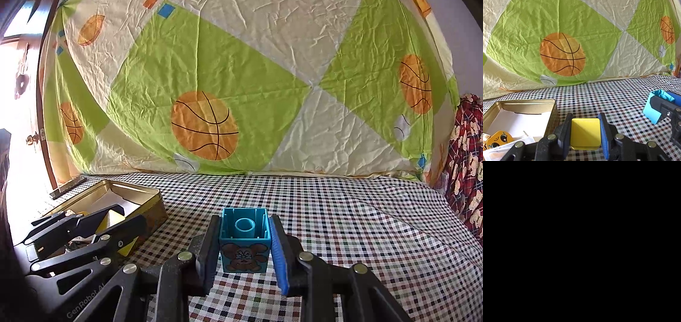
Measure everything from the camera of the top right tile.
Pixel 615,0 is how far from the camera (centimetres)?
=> Depth: 32.5 cm.
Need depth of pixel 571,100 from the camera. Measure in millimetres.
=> 333 mm.
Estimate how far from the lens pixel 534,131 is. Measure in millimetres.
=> Looks like 205 mm.
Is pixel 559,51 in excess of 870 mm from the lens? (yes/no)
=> No
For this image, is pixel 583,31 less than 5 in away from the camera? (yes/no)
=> No
